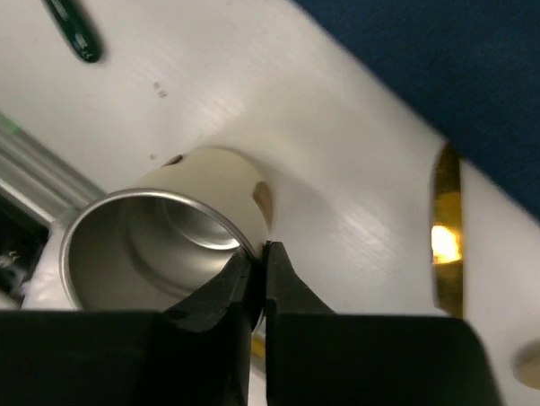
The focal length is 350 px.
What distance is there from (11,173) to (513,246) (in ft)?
1.046

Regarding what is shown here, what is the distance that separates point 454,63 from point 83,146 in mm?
211

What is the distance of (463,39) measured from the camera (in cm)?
14.4

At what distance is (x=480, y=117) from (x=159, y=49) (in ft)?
0.524

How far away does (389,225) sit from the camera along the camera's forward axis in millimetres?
192

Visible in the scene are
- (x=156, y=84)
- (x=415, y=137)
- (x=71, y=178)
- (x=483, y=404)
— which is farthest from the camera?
(x=71, y=178)

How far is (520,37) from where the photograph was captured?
139 millimetres

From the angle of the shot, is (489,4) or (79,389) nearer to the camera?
(79,389)

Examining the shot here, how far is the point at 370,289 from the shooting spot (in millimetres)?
213

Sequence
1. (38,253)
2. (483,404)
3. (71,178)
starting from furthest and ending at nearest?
(38,253) > (71,178) > (483,404)

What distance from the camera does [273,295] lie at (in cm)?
8.7

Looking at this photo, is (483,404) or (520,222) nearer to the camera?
(483,404)

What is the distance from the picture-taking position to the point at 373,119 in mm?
170

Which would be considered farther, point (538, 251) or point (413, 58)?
point (538, 251)

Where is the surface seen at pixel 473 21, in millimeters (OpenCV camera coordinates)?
(83, -74, 141)

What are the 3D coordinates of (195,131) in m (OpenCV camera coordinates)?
(-0.042, -0.040, 0.198)

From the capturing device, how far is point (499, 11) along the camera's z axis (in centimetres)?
13.8

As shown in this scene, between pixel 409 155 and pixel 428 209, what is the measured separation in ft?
0.104

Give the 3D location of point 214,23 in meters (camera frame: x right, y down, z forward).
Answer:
(-0.027, -0.087, 0.170)

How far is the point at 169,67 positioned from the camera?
18.5 cm

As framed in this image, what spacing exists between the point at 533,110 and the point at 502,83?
1.8 cm

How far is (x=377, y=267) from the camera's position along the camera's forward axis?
20.5cm

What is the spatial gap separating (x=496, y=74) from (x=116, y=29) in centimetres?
18.4
